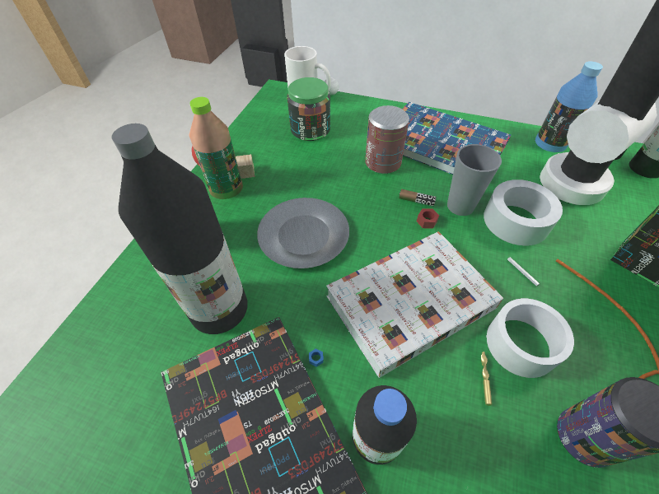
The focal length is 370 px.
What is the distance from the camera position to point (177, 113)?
7.648 ft

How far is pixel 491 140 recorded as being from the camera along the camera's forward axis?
0.781 m

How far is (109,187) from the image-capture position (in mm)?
1925

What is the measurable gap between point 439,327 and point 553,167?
1.385 feet

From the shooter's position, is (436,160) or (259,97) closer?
(436,160)

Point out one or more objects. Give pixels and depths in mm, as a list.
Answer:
- block (245, 165): 723 mm
- book (411, 301): 535 mm

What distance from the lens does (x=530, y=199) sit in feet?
2.185

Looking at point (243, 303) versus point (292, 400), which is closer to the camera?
point (292, 400)

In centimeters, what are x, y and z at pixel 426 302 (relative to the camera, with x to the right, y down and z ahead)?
(13.9, 8.0, 53.4)

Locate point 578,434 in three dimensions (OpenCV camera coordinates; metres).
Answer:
(0.277, 0.208, 0.415)

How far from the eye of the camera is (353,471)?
41.9 cm

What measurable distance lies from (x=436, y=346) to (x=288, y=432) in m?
0.230

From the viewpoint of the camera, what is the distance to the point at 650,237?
54.8 centimetres

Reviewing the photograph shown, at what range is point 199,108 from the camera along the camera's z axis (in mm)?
579

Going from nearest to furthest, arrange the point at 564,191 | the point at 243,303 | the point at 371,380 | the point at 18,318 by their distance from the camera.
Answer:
the point at 371,380
the point at 243,303
the point at 564,191
the point at 18,318

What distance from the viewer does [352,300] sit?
21.15 inches

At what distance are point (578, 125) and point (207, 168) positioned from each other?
0.628 meters

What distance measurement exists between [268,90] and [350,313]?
67.4cm
